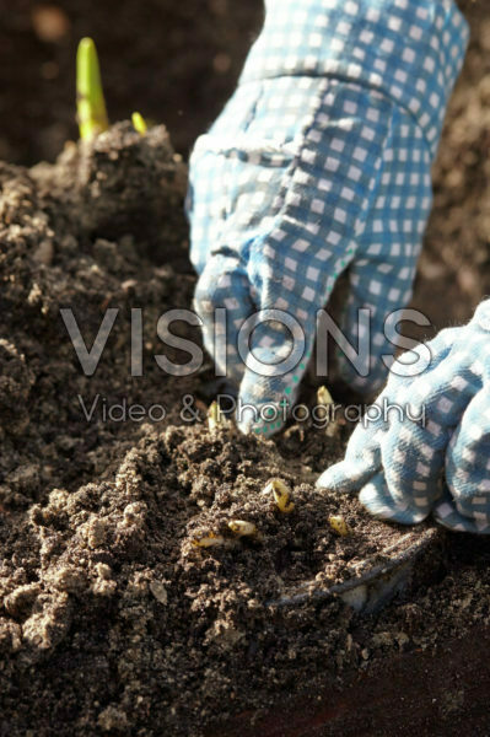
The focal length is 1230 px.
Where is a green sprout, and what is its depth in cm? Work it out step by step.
Location: (90, 92)
Opposite edges: (85, 38), (93, 136)
Size in the image = √((93 - 85)² + (136 - 38)²) = 98 px
True size ≈ 4.8 cm
Depth = focal length × true size / size in the image = 1230 × 4.8 / 98 = 60.2 cm
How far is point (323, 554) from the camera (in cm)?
44.3
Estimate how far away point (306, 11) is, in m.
0.527
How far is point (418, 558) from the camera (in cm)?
44.9
